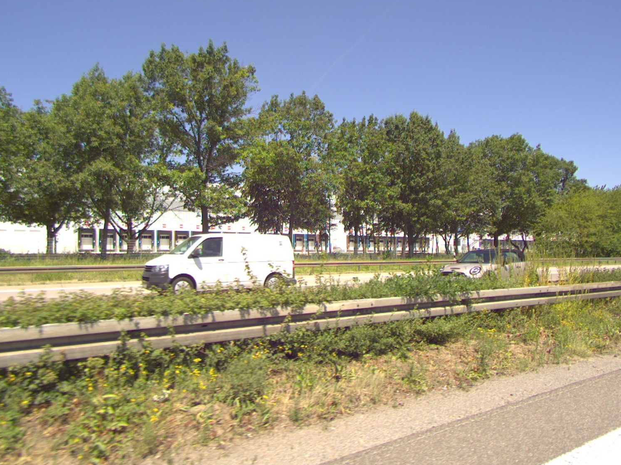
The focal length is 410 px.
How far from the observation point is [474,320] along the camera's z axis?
6363 mm

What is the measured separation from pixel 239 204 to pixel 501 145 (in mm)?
45956

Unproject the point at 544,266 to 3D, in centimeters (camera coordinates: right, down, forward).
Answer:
(438, 63, 807)

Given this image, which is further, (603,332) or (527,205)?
(527,205)

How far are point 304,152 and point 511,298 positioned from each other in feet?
134

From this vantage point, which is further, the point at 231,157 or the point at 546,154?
the point at 546,154

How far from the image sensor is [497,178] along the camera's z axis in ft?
208

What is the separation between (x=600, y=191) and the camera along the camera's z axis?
220ft

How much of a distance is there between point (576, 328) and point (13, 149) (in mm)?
39950

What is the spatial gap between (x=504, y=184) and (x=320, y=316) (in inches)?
2517

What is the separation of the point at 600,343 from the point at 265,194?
152 ft

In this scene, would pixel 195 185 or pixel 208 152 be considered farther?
pixel 208 152

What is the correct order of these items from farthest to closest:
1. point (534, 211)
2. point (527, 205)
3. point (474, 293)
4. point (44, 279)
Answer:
point (527, 205)
point (534, 211)
point (44, 279)
point (474, 293)

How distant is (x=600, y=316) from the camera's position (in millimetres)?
7391

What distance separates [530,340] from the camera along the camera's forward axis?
227 inches

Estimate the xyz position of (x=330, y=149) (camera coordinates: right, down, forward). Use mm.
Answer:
(2218, -9121, 47091)

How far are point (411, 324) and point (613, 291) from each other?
5.93m

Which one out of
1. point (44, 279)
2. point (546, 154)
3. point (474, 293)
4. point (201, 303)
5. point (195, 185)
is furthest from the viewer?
point (546, 154)

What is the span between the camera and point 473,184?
5323 cm

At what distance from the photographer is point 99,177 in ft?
104

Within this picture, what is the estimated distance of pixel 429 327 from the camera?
5568 millimetres

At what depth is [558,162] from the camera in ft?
237

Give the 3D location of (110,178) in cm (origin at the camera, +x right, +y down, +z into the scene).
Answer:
(-1748, -452, 3450)
